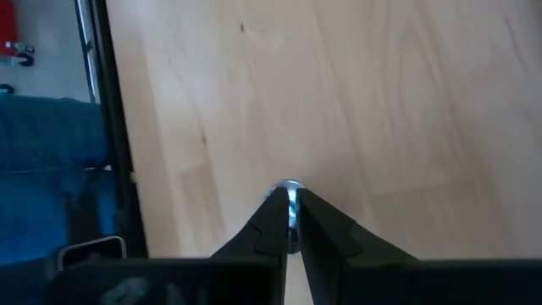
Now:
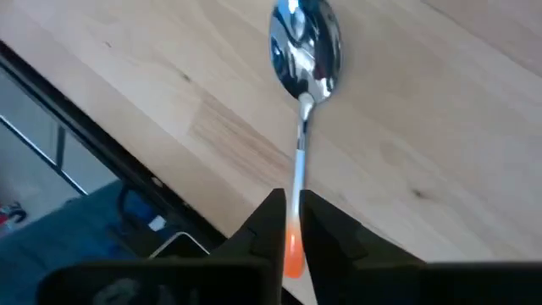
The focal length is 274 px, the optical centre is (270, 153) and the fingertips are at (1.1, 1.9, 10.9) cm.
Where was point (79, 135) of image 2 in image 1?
[104, 99]
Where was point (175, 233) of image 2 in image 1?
[113, 232]
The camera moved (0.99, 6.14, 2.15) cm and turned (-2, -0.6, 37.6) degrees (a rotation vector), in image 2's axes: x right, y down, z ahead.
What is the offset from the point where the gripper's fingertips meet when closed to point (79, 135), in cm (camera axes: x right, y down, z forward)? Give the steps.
In image 1: (104, 99)
Lens distortion: small
Without the rotation = (104, 99) rotated by (2, 0.6, -37.6) degrees = (106, 201)
Shift in y = 201 - 135 = 66 px
Pixels from centre = 201 - 153 = 48 px
Depth = (focal length * move down - pixels from centre * move ahead) / shift = (274 * 6.14 - 48 * 2.15) / 66 = (1682.36 - 103.2) / 66 = 1579.16 / 66 = 23.9 cm
Right of the camera ≈ -17.0 cm
Down from the camera ≈ -1.6 cm
Offset = (right, down, depth) - fingertips = (-17.0, -1.6, 23.9) - (1.1, 1.9, 10.9) = (-18.1, -3.5, 13.0) cm
Is that point where the fingertips would close? no
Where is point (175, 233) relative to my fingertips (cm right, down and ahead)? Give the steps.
In image 1: (113, 232)
Lens distortion: small
Without the rotation = (113, 232) rotated by (2, 0.6, -37.6) degrees = (195, 299)
Shift in y = 299 - 233 = 66 px
Pixels from centre = 299 - 153 = 146 px
Depth = (focal length * move down - pixels from centre * move ahead) / shift = (274 * 6.14 - 146 * 2.15) / 66 = (1682.36 - 313.9) / 66 = 1368.46 / 66 = 20.7 cm
Right of the camera ≈ -7.3 cm
Down from the camera ≈ 6.2 cm
Offset = (right, down, depth) - fingertips = (-7.3, 6.2, 20.7) - (1.1, 1.9, 10.9) = (-8.4, 4.3, 9.8) cm
Is that point where the fingertips would close? no
